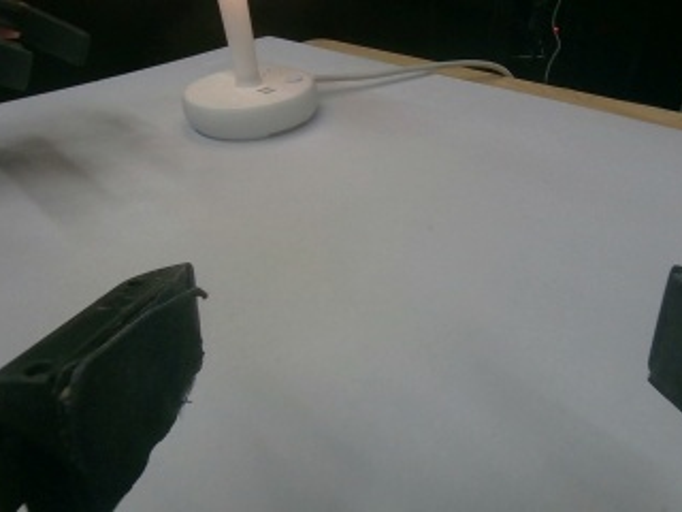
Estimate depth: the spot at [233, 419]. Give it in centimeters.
around 18.4cm
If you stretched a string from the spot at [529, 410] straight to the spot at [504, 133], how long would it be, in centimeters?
around 26.5cm
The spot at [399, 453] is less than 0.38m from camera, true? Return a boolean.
true
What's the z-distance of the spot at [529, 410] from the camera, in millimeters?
around 175mm
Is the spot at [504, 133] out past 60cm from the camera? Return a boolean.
false
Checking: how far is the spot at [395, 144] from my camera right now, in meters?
around 0.371m
